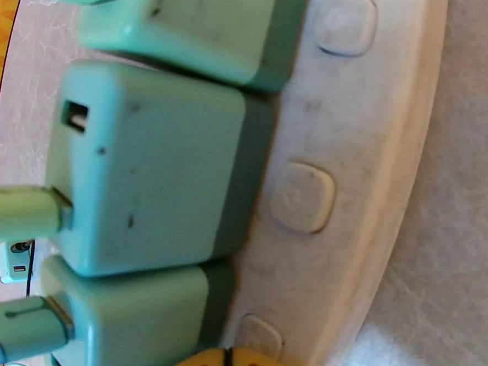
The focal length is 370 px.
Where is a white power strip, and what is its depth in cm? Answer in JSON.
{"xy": [354, 115], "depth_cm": 7.5}
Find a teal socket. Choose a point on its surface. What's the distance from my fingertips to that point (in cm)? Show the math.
Where the fingertips would meet: at (227, 352), depth: about 9.0 cm
Teal socket: at (158, 158), depth: about 6.6 cm
Forward = object depth - fingertip depth = 6.6 - 9.0 = -2.4 cm
Right of the fingertips: about -1.3 cm
Down from the fingertips: about -5.1 cm
Straight-line distance = sqrt(forward^2 + right^2 + down^2) = sqrt((-2.4)^2 + (-1.3)^2 + (-5.1)^2) = 5.8 cm
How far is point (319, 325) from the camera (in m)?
0.08
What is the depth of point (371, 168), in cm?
7.2
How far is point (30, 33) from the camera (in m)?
0.35
